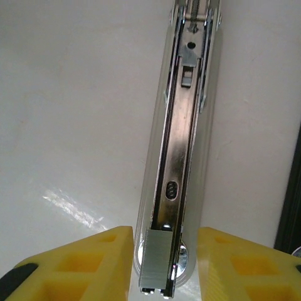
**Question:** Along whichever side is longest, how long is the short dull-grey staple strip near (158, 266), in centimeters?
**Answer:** around 2.7 cm

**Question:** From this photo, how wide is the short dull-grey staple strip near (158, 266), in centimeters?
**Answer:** around 1.2 cm

